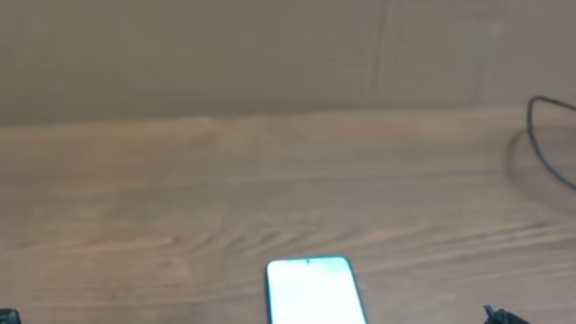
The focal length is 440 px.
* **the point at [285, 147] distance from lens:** 0.566 m.
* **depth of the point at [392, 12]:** 0.587 m.
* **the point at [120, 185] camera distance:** 0.500 m.
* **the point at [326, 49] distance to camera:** 0.608 m.
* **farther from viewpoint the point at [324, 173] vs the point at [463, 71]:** The point at [463, 71].
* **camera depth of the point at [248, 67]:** 0.617 m.
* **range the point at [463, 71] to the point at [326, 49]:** 0.194 m.
